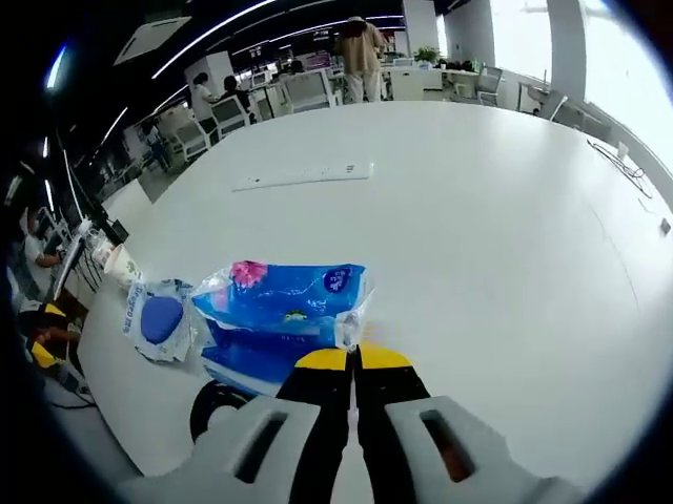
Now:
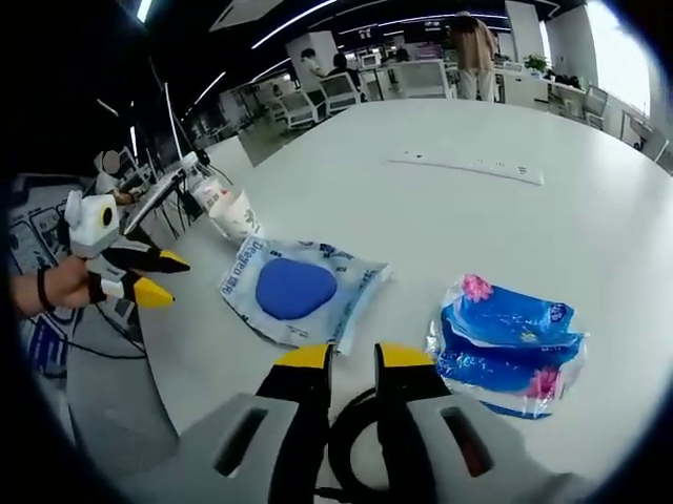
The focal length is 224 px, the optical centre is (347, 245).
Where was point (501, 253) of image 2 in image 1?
[302, 258]
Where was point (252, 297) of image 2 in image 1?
[140, 332]
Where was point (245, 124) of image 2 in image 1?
[148, 160]
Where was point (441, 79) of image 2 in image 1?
[324, 87]
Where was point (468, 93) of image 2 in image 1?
[355, 96]
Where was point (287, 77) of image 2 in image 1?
[185, 104]
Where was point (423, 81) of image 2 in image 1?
[308, 92]
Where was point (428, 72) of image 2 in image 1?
[313, 83]
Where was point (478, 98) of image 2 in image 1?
[365, 99]
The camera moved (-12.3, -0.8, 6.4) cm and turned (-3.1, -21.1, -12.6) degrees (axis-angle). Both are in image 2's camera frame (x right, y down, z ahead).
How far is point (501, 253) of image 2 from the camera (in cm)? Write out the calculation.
Same point in image 1: (302, 258)
Lens distortion: too large to triangulate
Depth by eye: about 20.1 cm
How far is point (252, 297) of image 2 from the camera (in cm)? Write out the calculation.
Same point in image 1: (140, 332)
Lens distortion: too large to triangulate
Depth by eye: about 25.3 cm
